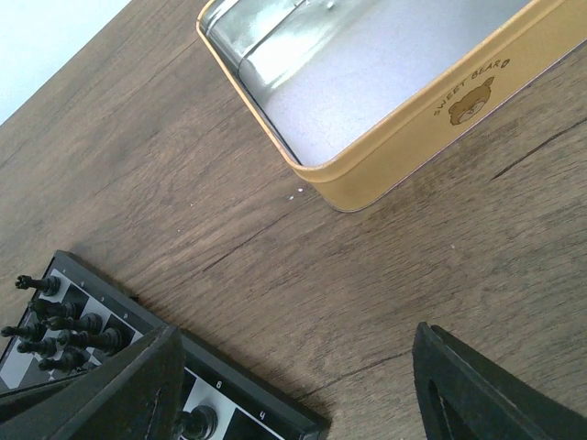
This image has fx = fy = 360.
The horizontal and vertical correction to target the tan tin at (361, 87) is forty-three millimetres right and fifty-one millimetres up.
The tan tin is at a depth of two hundred forty millimetres.
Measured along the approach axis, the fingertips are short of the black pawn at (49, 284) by one hundred seventy millimetres.
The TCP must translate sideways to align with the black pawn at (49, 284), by two hundred five millimetres left.
